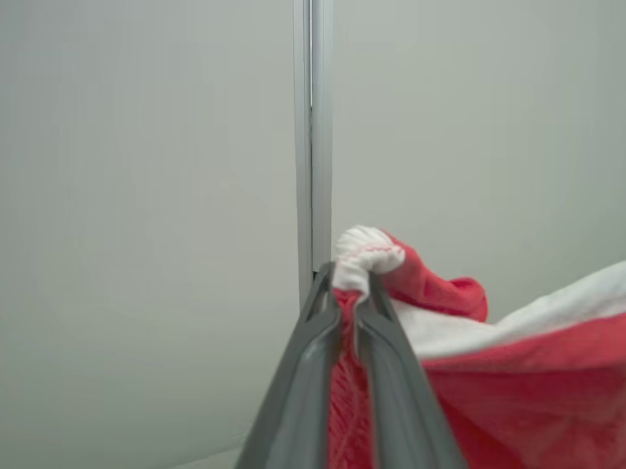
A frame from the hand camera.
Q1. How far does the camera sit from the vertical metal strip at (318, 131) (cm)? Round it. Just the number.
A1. 60

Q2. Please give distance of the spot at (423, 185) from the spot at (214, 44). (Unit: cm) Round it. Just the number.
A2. 46

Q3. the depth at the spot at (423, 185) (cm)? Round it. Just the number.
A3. 67

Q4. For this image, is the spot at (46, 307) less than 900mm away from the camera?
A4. yes

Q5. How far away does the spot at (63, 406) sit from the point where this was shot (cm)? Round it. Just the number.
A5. 58

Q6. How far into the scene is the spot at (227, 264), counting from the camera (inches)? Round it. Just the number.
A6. 24

